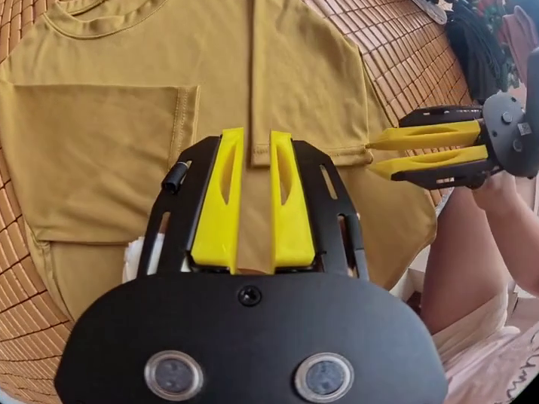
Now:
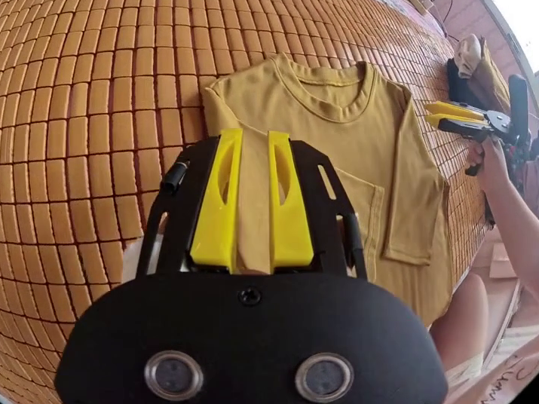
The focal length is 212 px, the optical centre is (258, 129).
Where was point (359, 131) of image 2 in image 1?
[155, 29]
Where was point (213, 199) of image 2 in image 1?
moved
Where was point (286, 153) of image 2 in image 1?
moved
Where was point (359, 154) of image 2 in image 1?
[150, 55]
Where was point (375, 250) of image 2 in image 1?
hidden
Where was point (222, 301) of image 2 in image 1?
on the gripper
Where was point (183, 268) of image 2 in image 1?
on the gripper
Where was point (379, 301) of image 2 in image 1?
on the gripper
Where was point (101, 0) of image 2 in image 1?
out of view
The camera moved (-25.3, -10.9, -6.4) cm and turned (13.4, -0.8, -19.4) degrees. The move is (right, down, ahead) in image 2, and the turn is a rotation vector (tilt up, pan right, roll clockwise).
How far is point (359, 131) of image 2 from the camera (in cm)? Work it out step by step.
Same point in image 1: (155, 29)
Lens distortion: too large to triangulate
Depth by eye ≈ 32.3 cm
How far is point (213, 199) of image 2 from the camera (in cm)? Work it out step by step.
Same point in image 1: it moved, so can't triangulate
Depth by eye ≈ 7.8 cm
